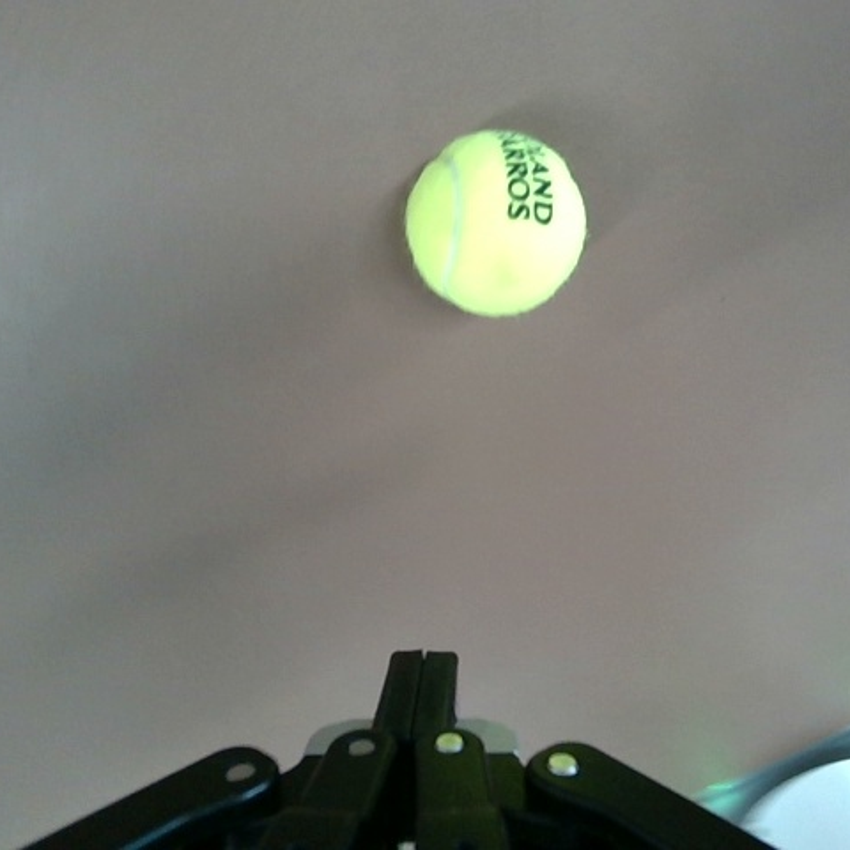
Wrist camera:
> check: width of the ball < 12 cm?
Yep.
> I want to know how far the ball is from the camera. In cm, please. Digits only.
25.0
